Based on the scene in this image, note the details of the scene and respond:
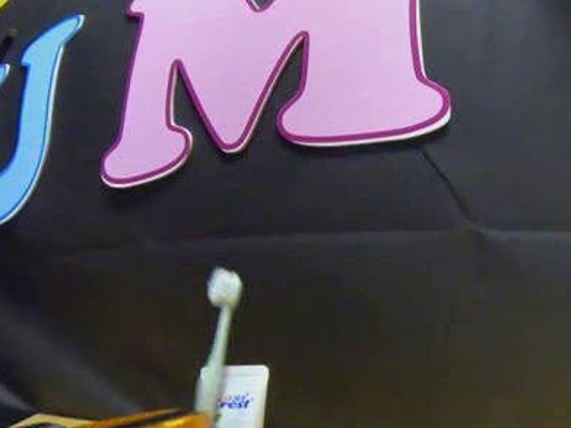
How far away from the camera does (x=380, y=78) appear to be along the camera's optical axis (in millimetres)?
408

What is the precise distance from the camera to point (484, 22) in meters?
0.376

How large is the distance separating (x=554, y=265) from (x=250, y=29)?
39.7cm

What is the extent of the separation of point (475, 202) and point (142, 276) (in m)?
0.371

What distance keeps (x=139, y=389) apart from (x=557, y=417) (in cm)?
53.2

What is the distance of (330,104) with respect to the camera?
424 mm

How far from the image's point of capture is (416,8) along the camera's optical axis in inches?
15.68

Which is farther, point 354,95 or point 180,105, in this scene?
point 180,105

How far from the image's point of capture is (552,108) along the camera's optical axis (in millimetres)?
355

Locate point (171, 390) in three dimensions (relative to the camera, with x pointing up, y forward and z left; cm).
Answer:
(-23.4, 56.7, 16.3)

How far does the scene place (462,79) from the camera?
15.13 inches

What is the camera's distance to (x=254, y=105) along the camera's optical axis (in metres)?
0.448

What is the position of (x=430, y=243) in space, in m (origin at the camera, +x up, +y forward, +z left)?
(-0.029, 0.403, -0.127)

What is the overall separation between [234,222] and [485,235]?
9.47 inches

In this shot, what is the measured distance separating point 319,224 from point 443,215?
0.114 metres

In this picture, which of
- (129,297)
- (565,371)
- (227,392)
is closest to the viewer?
(227,392)

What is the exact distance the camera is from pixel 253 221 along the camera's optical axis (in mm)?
465

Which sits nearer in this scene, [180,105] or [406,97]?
[406,97]

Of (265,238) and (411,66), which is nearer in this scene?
(411,66)

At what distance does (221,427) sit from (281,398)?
251mm

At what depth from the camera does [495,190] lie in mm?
377

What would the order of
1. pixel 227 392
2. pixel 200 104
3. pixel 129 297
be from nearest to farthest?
pixel 227 392 < pixel 200 104 < pixel 129 297

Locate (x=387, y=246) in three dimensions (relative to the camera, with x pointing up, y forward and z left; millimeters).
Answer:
(-33, 418, -92)
